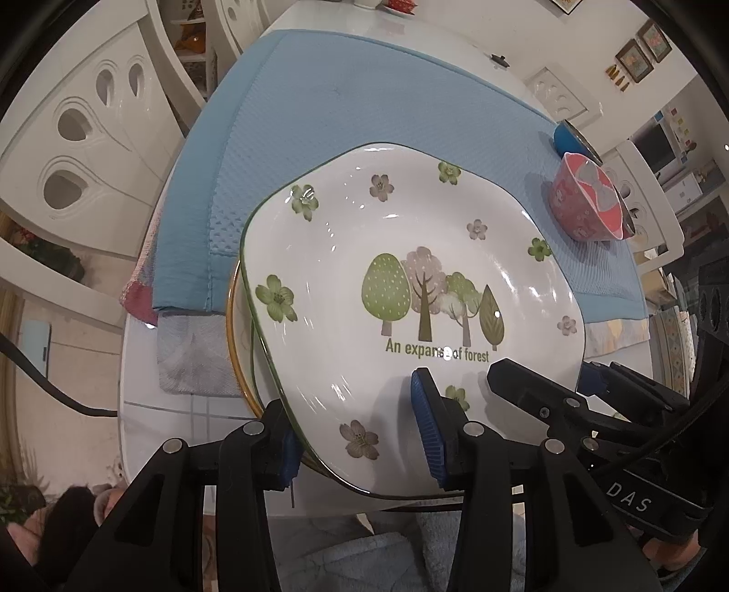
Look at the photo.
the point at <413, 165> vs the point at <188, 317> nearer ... point at <188, 317>
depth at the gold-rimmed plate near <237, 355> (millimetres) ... 109
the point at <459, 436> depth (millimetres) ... 76
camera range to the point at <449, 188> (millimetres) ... 161
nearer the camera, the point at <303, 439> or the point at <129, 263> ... point at <303, 439>
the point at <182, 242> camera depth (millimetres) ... 134
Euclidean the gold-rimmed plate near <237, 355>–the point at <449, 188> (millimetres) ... 154
